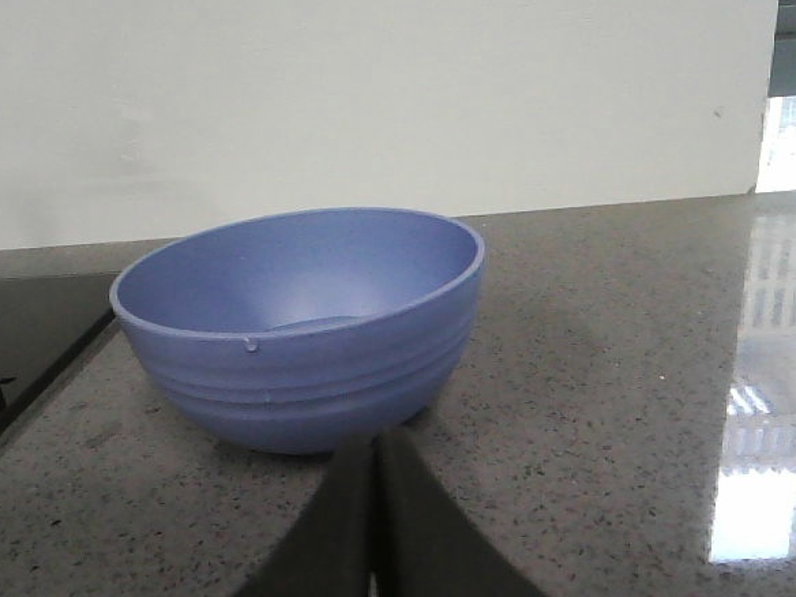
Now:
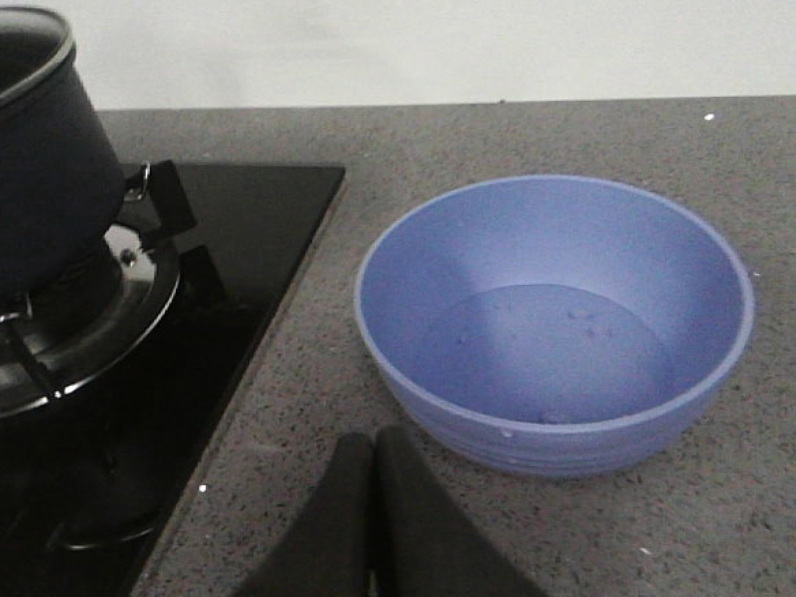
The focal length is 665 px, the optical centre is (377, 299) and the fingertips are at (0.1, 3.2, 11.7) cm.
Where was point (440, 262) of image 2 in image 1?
[222, 293]
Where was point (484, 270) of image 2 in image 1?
[272, 307]
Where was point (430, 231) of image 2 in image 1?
[206, 261]
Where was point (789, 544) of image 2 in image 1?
[562, 482]
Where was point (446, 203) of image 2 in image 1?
[221, 234]
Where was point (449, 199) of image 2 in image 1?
[223, 230]
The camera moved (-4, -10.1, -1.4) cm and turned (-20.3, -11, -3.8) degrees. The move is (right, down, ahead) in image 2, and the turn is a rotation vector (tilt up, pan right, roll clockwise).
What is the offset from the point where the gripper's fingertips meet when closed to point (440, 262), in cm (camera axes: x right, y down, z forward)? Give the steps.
In image 1: (222, 293)
Lens distortion: small
With the camera's turn undone = (222, 293) rotated by (20.3, 11, 3.8) degrees = (356, 42)
Shift in y = 42 - 262 = -220 px
Pixels from centre = 42 - 299 = -257 px
Depth = (focal length * move down - pixels from centre * move ahead) / shift = (665 * (-10.1) - (-257) * (-1.4)) / (-220) = (-6716.5 - 359.8) / (-220) = -7076.3 / (-220) = 32.2 cm
Right of the camera = (x - centre x) * depth / focal length = (440 - 377) * 32.2 / 665 = 3.1 cm
Down from the camera = (y - centre y) * depth / focal length = (262 - 299) * 32.2 / 665 = -1.8 cm
Offset = (right, down, depth) - fingertips = (3.1, -1.8, 32.2) - (0.1, 3.2, 11.7) = (3.0, -5.0, 20.5) cm
Between the fingers? no
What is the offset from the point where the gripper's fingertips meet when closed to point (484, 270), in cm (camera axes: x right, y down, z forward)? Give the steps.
In image 1: (272, 307)
Lens distortion: small
With the camera's turn undone = (272, 307) rotated by (20.3, 11, 3.8) degrees = (407, 60)
Shift in y = 60 - 270 = -210 px
Pixels from centre = 60 - 299 = -239 px
Depth = (focal length * move down - pixels from centre * move ahead) / shift = (665 * (-10.1) - (-239) * (-1.4)) / (-210) = (-6716.5 - 334.6) / (-210) = -7051.1 / (-210) = 33.6 cm
Right of the camera = (x - centre x) * depth / focal length = (484 - 377) * 33.6 / 665 = 5.4 cm
Down from the camera = (y - centre y) * depth / focal length = (270 - 299) * 33.6 / 665 = -1.5 cm
Offset = (right, down, depth) - fingertips = (5.4, -1.5, 33.6) - (0.1, 3.2, 11.7) = (5.3, -4.7, 21.9) cm
Between the fingers? no
